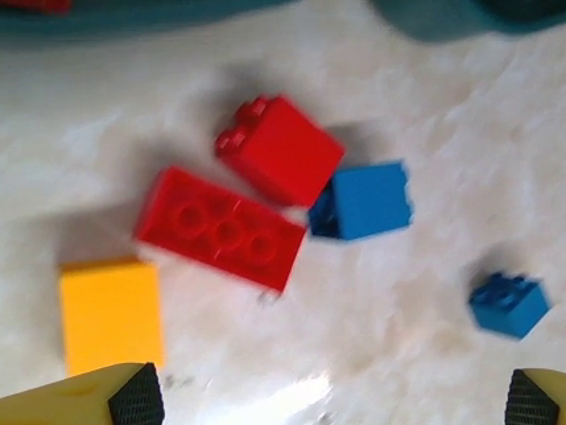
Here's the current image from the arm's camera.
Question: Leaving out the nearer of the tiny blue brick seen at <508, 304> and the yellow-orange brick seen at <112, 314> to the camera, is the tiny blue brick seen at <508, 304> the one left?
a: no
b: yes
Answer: b: yes

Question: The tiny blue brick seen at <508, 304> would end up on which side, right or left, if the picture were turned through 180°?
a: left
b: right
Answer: a: left

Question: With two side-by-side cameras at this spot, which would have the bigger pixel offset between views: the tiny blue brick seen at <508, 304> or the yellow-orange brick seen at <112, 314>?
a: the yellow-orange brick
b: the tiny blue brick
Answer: a: the yellow-orange brick

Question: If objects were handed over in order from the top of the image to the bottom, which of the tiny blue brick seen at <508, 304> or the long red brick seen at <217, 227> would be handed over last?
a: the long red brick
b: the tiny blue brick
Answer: b: the tiny blue brick

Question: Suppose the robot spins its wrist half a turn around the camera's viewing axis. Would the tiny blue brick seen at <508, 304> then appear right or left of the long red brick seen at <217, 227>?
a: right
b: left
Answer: b: left

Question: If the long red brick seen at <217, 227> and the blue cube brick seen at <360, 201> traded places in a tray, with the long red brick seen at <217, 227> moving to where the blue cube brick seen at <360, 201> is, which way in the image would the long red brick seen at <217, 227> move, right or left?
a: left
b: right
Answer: b: right

